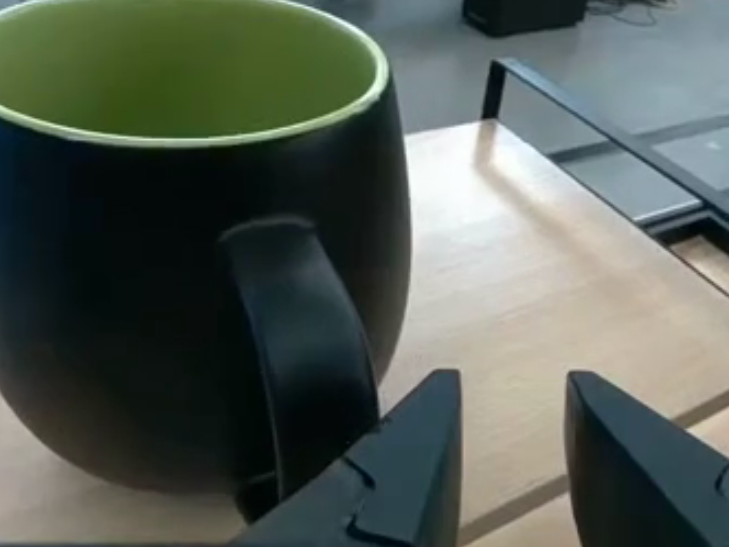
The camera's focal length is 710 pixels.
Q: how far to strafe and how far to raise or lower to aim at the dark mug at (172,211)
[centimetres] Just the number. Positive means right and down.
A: -6.1, -2.4
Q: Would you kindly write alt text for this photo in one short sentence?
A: A black mug with a green interior sits on a pale surface beside two dark gripper fingers.
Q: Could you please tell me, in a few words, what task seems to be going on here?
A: Possibly picking up a mug
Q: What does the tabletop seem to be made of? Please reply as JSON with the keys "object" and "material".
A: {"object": "tabletop", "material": "wood or wood-look board"}
